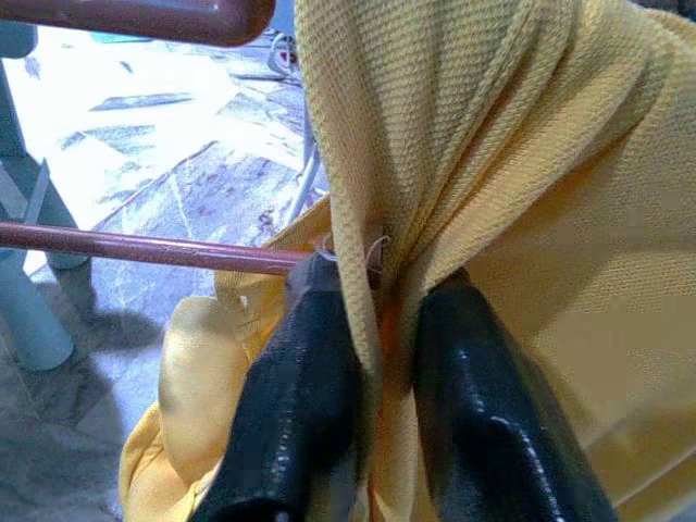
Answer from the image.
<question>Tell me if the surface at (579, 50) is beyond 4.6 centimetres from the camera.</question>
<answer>yes</answer>
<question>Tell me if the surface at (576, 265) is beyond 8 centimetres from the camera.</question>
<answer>yes</answer>
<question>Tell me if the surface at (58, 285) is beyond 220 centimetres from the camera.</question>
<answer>no</answer>
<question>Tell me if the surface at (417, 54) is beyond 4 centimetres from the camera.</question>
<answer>yes</answer>
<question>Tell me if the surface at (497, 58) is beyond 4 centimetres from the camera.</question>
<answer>yes</answer>
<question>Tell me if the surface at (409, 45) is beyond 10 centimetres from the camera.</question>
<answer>no</answer>
